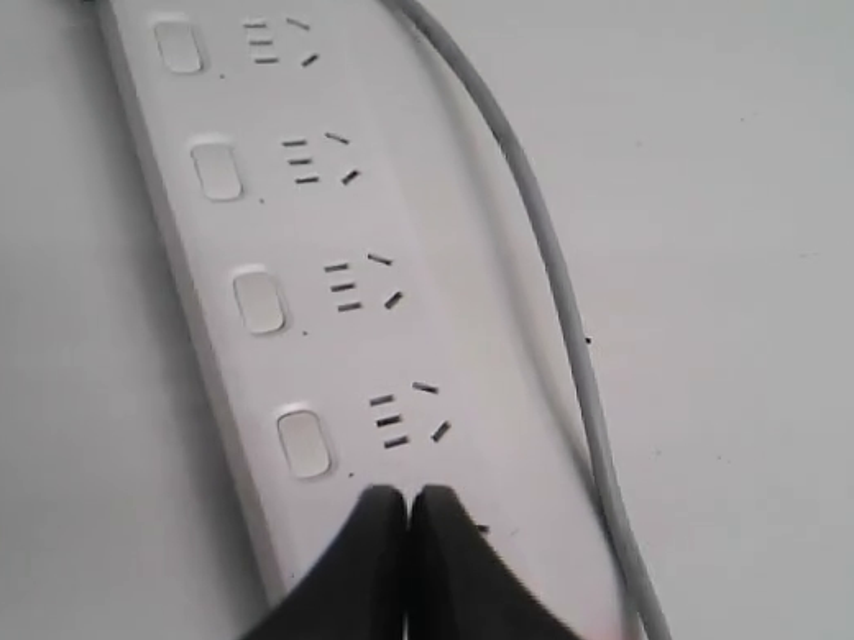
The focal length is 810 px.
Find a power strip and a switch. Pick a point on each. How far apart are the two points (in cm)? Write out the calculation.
Power strip: at (317, 315), depth ≈ 22.8 cm
Switch: at (303, 435), depth ≈ 21.6 cm
Difference across the image ≈ 3.3 cm
Depth difference = 22.8 - 21.6 = 1.2 cm
Distance = √(difference across the image² + depth difference²) = √(3.3² + 1.2²) = 3.5 cm
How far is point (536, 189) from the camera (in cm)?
30.1
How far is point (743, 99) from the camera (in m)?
0.364
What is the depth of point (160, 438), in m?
0.230
